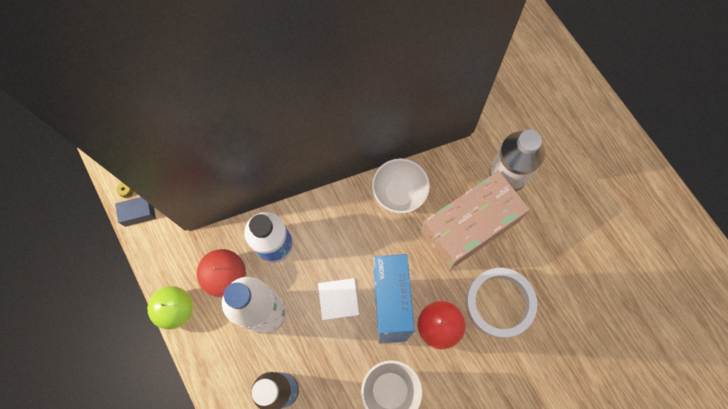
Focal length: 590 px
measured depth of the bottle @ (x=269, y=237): 31 inches
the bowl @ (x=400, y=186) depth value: 36 inches
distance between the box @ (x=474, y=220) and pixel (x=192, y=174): 15 inches
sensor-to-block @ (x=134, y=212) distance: 35 inches
